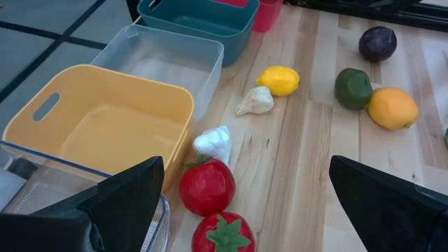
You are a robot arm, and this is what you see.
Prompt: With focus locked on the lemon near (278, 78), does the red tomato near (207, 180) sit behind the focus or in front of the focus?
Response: in front of the focus

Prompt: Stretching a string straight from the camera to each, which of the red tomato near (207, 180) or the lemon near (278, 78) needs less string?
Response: the red tomato

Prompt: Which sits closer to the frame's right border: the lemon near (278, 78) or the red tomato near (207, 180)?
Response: the lemon

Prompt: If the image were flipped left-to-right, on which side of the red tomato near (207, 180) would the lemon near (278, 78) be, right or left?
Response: left

